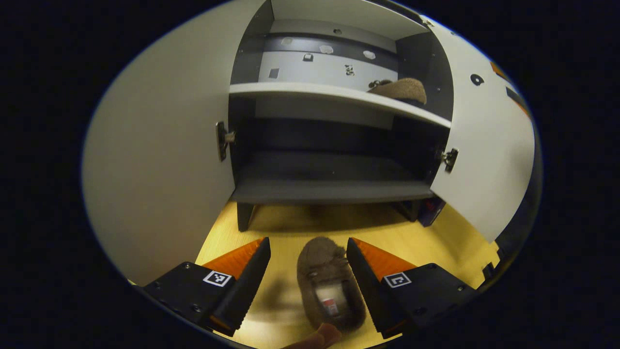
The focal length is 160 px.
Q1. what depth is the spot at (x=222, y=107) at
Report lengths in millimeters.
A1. Roughly 164 mm.

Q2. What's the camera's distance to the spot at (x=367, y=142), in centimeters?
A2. About 50.5 cm from the camera.

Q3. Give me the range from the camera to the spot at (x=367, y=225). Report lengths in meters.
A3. I'd say 0.344 m.

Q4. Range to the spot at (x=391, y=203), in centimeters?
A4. It's roughly 42.8 cm from the lens.

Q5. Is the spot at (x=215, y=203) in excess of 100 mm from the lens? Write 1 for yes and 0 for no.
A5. 1

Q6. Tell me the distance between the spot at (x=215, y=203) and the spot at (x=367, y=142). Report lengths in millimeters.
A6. approx 498 mm

